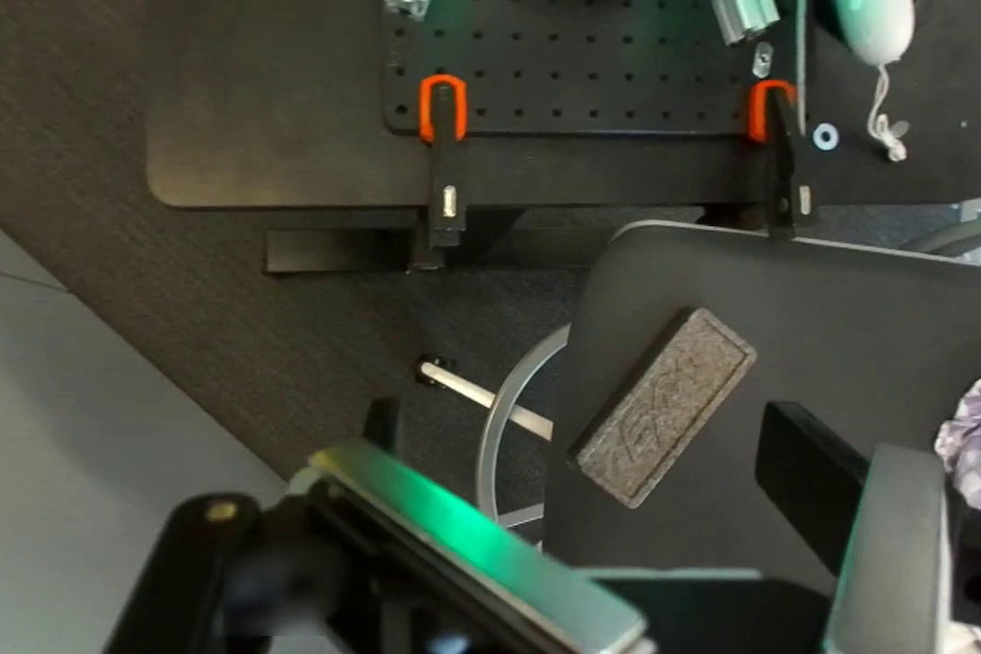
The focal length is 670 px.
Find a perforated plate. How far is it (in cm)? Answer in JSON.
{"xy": [578, 66], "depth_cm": 45.3}
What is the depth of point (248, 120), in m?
0.427
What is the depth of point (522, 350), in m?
1.198
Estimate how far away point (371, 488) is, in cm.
10.8
